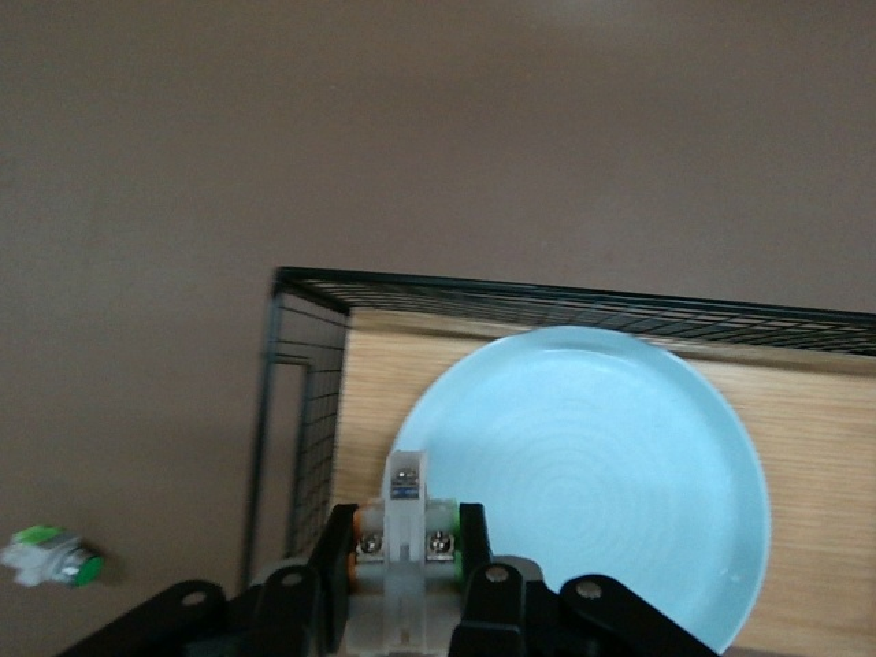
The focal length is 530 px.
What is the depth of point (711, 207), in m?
0.431
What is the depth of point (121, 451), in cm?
45.8
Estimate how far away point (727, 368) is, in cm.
29.5
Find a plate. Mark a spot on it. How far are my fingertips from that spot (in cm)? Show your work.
Where the fingertips would meet: pixel (409, 535), depth ~ 16.4 cm
Plate: pixel (607, 461), depth ~ 28.6 cm
Forward = object depth - fingertip depth = 28.6 - 16.4 = 12.2 cm
Right of the fingertips ~ 9.9 cm
Down from the fingertips ~ 0.7 cm
Distance = sqrt(forward**2 + right**2 + down**2) = sqrt(12.2**2 + 9.9**2 + 0.7**2) = 15.7 cm
